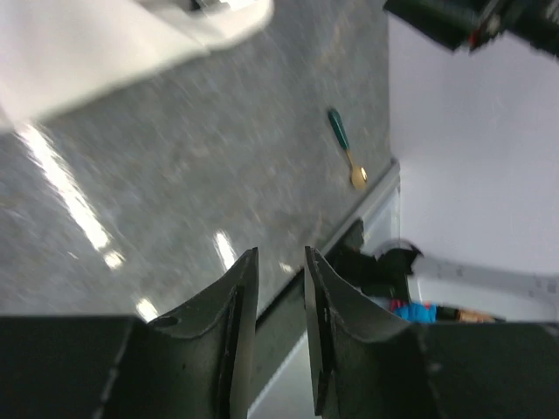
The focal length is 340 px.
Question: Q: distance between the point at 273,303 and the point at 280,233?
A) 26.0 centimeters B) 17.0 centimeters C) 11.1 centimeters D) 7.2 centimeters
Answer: C

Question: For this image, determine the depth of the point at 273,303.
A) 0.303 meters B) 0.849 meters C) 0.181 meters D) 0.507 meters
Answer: D

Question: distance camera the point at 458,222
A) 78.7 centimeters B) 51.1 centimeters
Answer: A

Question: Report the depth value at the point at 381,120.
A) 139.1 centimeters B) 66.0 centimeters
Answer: B

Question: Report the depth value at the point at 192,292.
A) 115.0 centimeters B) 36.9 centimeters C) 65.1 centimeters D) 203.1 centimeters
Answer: B

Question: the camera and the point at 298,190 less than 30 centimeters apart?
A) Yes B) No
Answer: B

